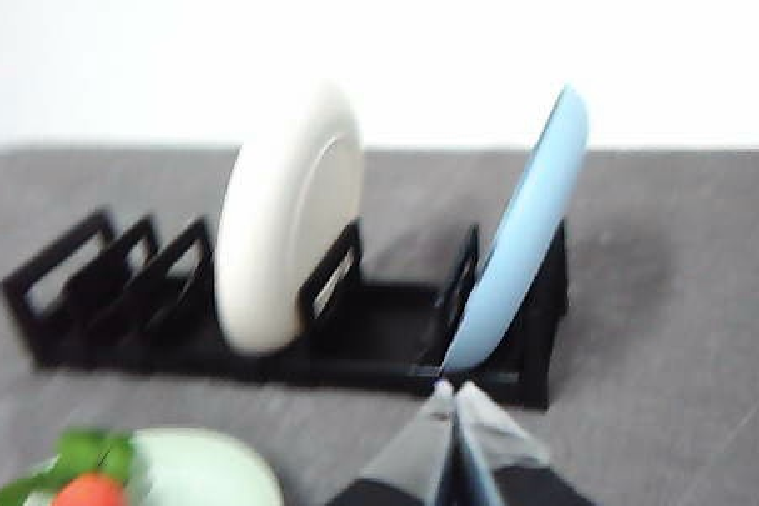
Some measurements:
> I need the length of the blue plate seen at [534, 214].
Approximately 0.175 meters.
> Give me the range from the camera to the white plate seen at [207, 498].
0.442 meters or so.
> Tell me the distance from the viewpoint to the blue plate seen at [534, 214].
0.399 meters.
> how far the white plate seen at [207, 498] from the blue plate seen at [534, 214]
They're about 0.252 meters apart.
